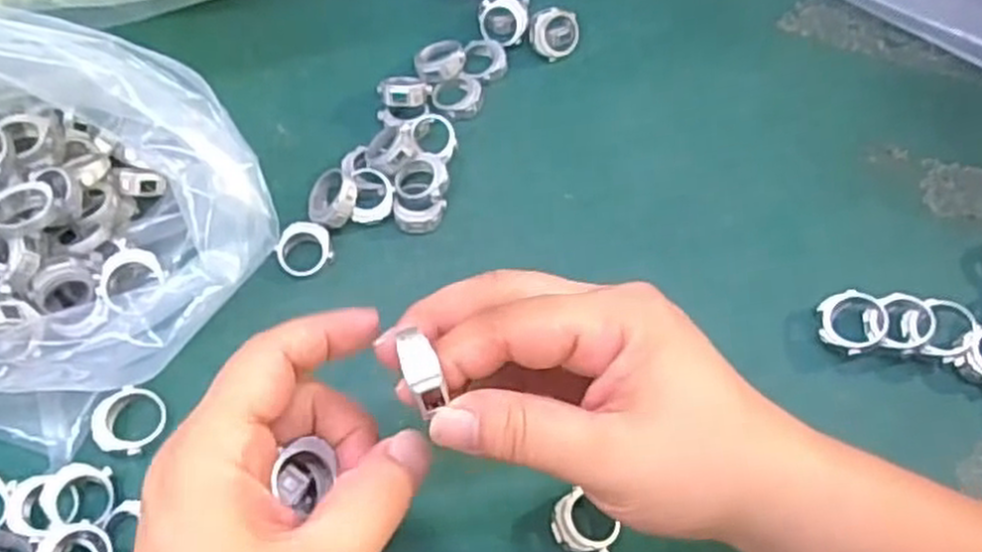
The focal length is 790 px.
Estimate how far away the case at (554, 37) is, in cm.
43.4
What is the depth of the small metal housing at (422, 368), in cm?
23.1
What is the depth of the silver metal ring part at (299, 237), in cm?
37.4
